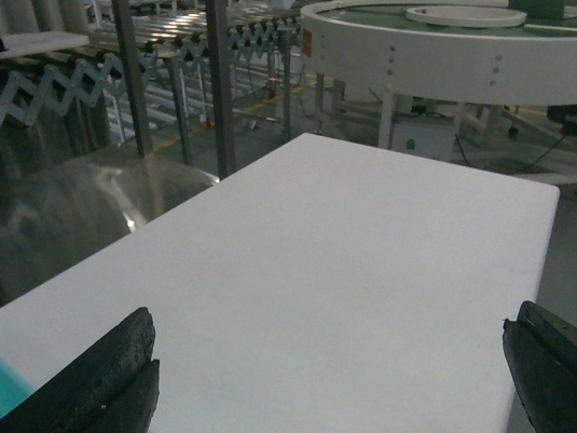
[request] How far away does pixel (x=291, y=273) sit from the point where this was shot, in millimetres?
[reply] 527 millimetres
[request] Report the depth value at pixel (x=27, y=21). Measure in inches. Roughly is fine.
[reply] 76 inches
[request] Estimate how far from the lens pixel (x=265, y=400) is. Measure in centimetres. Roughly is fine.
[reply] 37 centimetres
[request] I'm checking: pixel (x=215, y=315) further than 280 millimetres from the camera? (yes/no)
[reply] yes
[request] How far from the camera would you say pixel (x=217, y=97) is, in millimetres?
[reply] 1190 millimetres
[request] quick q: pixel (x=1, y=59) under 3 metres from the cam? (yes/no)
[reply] yes
